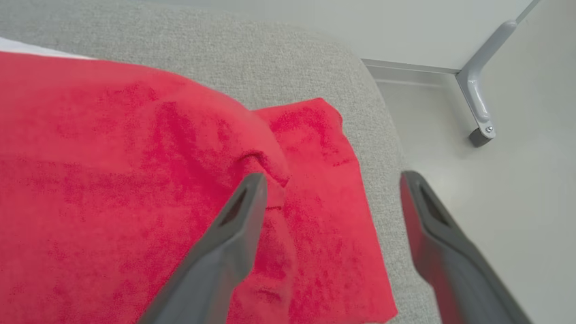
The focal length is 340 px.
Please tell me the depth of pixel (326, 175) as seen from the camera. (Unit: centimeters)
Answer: Approximately 19.6 centimeters.
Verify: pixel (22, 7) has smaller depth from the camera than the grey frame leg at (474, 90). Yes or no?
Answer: yes
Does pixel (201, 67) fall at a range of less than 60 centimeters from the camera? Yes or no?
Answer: yes
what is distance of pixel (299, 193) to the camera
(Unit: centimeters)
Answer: Estimated at 18.6 centimeters.
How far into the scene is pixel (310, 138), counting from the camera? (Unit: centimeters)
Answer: Looks like 20.8 centimeters.
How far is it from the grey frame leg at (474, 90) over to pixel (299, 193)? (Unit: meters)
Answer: Close to 0.786 meters.
